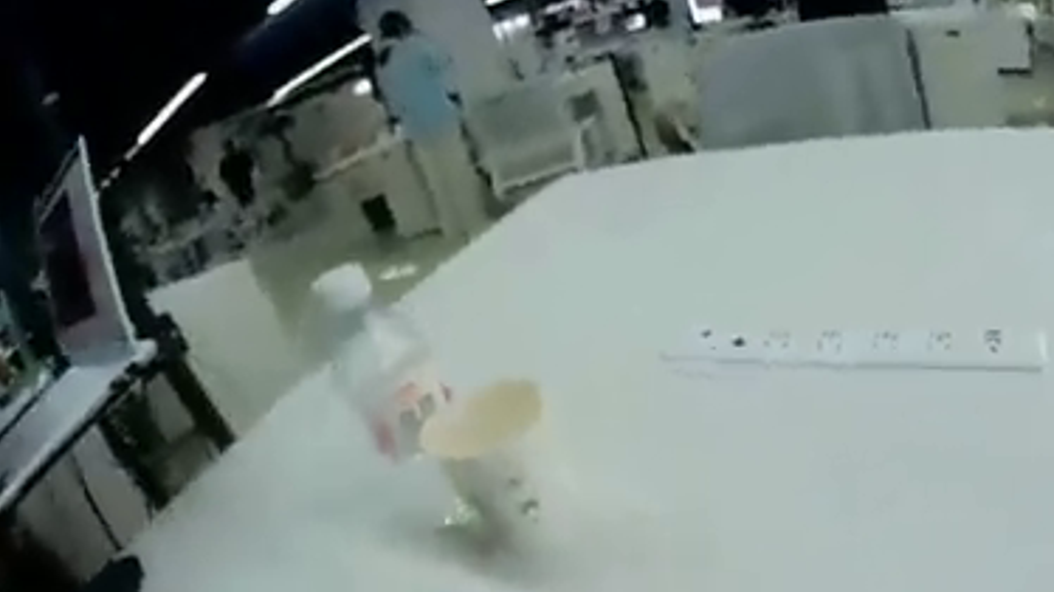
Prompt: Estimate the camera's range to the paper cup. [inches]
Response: 13 inches from the camera.

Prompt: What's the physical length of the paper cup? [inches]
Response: Around 3 inches long.

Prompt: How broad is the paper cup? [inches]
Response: Close to 2 inches.

